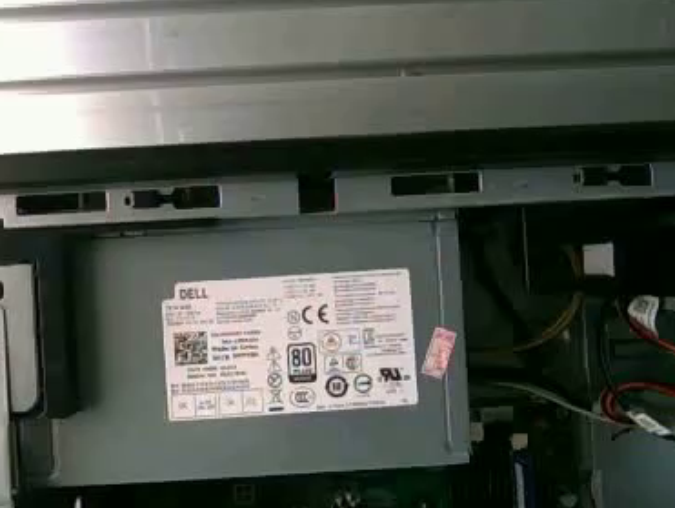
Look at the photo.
Estimate the real-world distance between the surface at (443, 394) and the surface at (122, 124).
Answer:
approximately 0.237m
If I'm looking through this camera, how far away is the surface at (119, 132)?
Answer:
approximately 0.375m
Is the surface at (644, 84) at less than 0.7m from the camera? Yes or no?
Answer:
yes
Depth comparison between the surface at (459, 337) and the surface at (122, 124): which is farther?
Answer:
the surface at (122, 124)
Range to the surface at (11, 221)?
Answer:
approximately 0.206m
